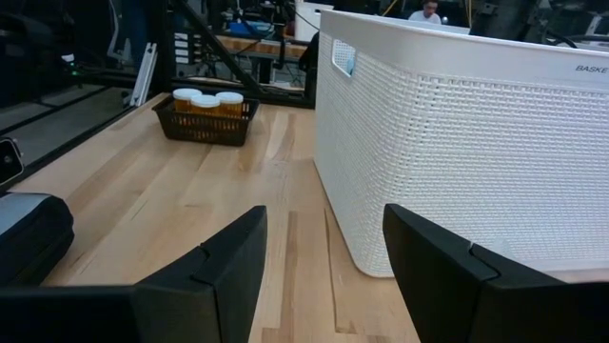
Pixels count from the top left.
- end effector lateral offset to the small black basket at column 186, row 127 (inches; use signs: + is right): -7.5
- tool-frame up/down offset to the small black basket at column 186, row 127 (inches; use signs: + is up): -2.0
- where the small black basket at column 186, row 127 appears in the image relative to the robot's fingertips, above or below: above
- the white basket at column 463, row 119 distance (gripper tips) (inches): 5.7
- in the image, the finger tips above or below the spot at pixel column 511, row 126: below
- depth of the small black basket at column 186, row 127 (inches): 19.1
